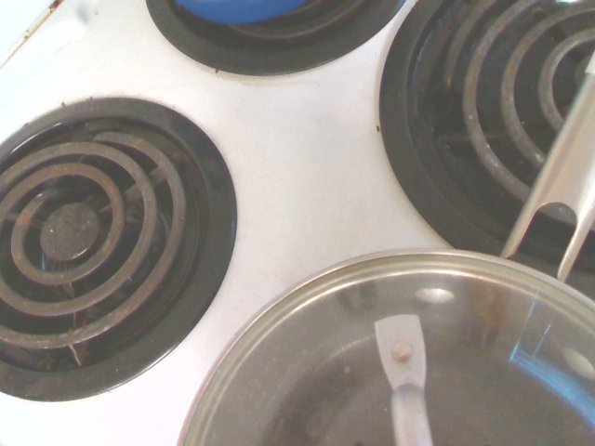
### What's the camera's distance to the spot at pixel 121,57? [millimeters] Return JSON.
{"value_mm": 378}

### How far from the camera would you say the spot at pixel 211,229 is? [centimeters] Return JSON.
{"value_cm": 31.7}

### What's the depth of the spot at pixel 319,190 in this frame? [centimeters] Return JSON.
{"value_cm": 32.1}

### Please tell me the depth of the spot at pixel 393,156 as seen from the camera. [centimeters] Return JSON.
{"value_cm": 31.6}

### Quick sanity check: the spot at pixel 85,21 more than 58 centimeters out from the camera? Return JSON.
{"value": false}

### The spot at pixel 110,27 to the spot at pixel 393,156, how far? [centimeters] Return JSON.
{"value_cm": 21.9}

